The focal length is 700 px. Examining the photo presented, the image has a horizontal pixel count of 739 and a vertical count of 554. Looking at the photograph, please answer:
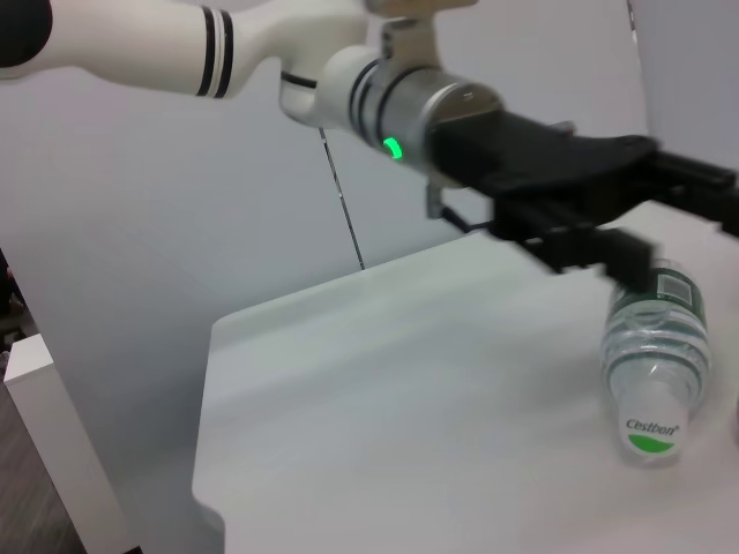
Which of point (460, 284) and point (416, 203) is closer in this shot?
point (460, 284)

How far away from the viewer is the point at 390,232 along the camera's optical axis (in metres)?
0.87

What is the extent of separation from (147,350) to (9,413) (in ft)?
8.45

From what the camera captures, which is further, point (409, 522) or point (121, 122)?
point (121, 122)

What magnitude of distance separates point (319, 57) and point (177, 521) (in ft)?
2.28

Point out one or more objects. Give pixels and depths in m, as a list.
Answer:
- bottle (652, 371): 0.378 m

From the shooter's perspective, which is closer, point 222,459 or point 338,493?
point 338,493

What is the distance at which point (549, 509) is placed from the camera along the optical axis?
362 mm

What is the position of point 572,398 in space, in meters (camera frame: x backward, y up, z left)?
(-0.458, -0.078, -0.127)

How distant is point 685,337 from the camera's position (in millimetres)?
396

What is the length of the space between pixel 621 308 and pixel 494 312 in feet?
0.68

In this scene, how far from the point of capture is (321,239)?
0.86 m

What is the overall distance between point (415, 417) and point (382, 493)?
0.272ft

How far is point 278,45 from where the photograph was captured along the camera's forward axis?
1.597 feet

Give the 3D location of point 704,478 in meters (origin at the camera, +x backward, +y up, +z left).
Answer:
(-0.352, -0.100, -0.163)

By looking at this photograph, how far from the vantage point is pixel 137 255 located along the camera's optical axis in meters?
0.82

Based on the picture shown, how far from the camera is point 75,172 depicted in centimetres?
78.3

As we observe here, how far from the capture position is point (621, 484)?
0.36m
